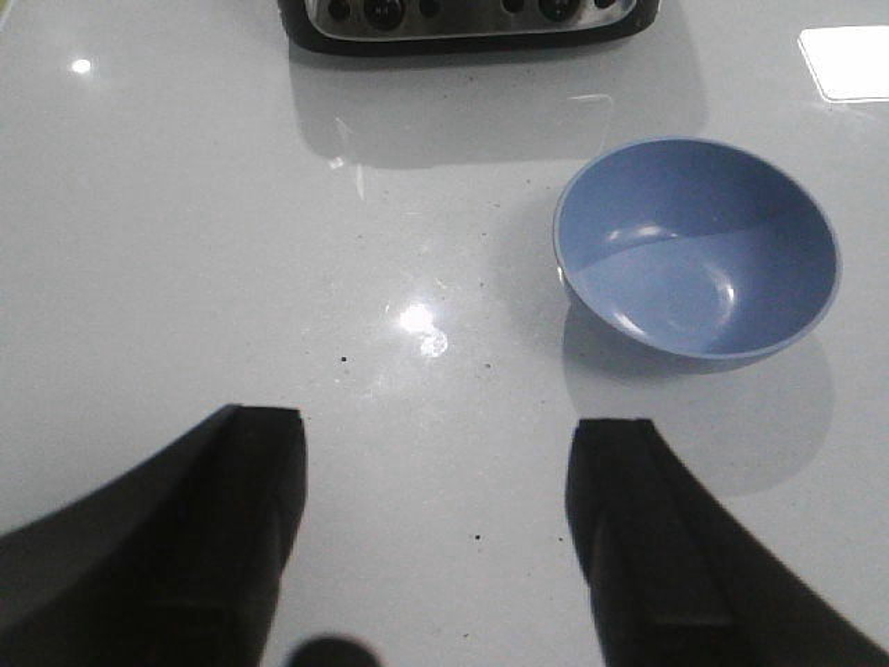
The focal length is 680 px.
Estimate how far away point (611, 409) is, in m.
0.348
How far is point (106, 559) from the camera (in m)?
0.071
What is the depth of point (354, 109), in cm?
47.1
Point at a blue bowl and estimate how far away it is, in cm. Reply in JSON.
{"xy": [698, 248], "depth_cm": 38.9}
